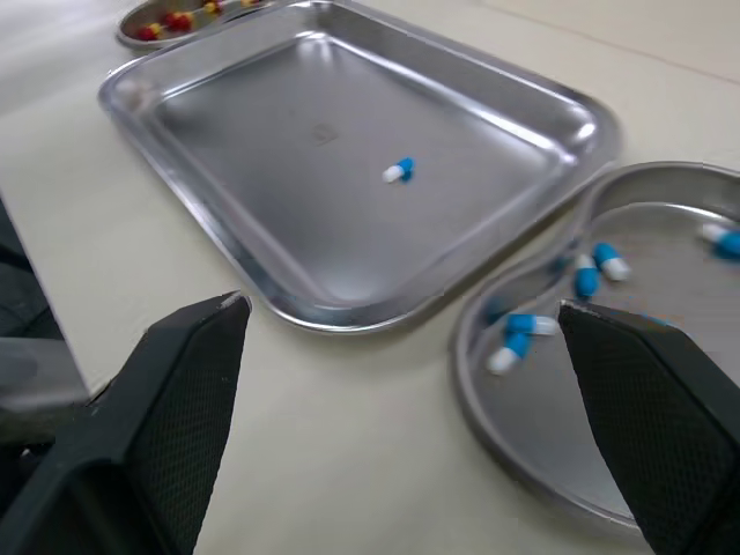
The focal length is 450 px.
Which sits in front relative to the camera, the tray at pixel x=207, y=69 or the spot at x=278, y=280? The spot at x=278, y=280
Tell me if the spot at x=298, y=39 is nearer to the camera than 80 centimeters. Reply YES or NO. YES
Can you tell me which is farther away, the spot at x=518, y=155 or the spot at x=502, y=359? The spot at x=518, y=155
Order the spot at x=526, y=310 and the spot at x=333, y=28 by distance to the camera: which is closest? The spot at x=526, y=310
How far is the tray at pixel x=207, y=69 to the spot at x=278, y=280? 25.1 centimeters
